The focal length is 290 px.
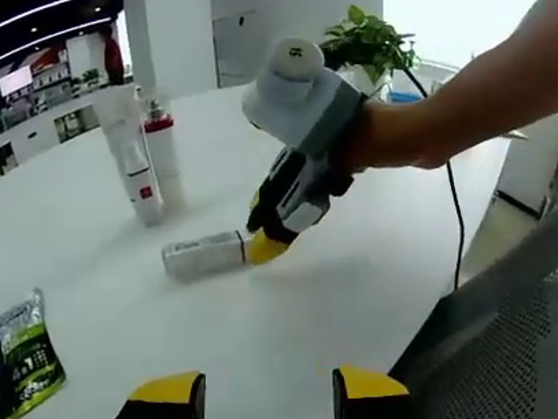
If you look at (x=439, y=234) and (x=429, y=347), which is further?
(x=439, y=234)

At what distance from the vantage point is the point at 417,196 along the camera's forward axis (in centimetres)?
40.5

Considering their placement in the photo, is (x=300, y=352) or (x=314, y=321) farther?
(x=314, y=321)

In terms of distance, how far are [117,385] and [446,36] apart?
2.587m

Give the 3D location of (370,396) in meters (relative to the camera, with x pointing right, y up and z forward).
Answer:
(0.031, -0.059, 0.076)

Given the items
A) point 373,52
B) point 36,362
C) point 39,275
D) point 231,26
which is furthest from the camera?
point 231,26

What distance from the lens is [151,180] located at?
33.3 centimetres

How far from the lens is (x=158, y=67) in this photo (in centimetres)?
229.7

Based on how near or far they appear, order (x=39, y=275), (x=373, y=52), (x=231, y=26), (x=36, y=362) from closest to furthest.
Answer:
(x=36, y=362)
(x=39, y=275)
(x=373, y=52)
(x=231, y=26)

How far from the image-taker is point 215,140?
62.3cm

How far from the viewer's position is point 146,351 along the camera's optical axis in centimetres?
20.6

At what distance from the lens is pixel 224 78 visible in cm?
339.9

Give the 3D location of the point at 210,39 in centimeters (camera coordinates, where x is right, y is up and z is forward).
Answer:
(-65.7, 174.4, 250.7)

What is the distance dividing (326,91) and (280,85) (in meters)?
0.034

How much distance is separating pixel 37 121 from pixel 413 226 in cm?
281.4

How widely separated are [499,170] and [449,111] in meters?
0.488

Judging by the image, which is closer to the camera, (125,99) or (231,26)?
(125,99)

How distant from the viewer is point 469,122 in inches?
7.03

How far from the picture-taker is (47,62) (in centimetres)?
377.4

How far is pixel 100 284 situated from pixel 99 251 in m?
0.066

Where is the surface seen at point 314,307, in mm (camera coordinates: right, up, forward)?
(33, -87, 247)

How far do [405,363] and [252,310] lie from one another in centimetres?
14.4

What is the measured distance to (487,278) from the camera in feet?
0.709
